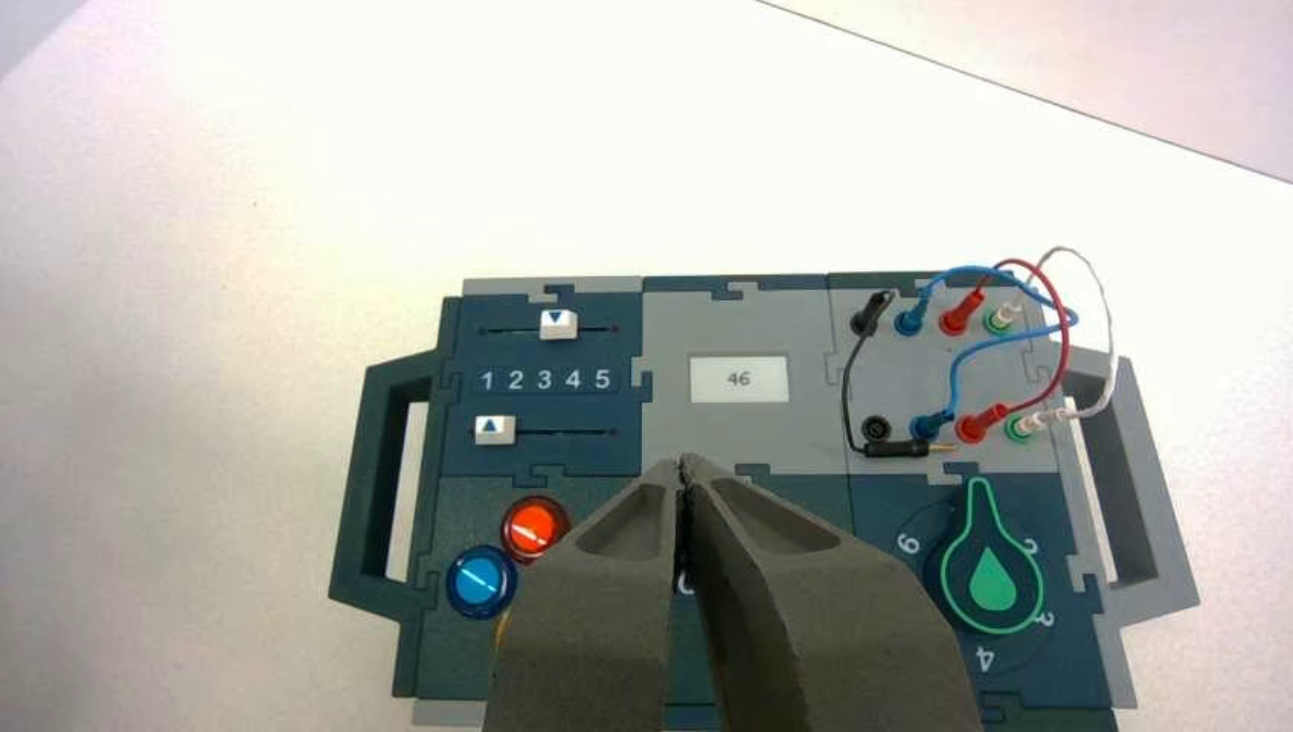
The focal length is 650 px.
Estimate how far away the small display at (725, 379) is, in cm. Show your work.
Real span ~ 4.9 cm
Edge pixels: (689, 379), (787, 379)
Span in the image = 787 - 689 = 98 px
Depth = focal length * real span / span in the image = 650 * 4.9 / 98 = 32.5 cm
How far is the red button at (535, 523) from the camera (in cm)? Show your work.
Real span ~ 3.1 cm
Edge pixels: (507, 552), (557, 502)
Span in the image = sqrt((557 - 507)**2 + (552 - 502)**2) = 71 px
Depth = focal length * real span / span in the image = 650 * 3.1 / 71 = 28.4 cm
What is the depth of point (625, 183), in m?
0.48
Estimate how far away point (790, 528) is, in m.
0.10
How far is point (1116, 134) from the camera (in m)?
0.47
